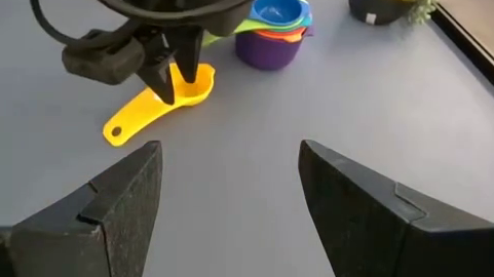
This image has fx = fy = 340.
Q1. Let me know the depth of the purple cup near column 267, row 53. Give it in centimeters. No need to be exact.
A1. 39 centimeters

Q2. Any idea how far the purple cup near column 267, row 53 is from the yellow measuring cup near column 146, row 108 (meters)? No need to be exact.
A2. 0.16 meters

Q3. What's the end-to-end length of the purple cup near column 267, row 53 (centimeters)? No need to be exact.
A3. 7 centimeters

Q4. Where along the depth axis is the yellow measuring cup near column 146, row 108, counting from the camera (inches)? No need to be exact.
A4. 13 inches

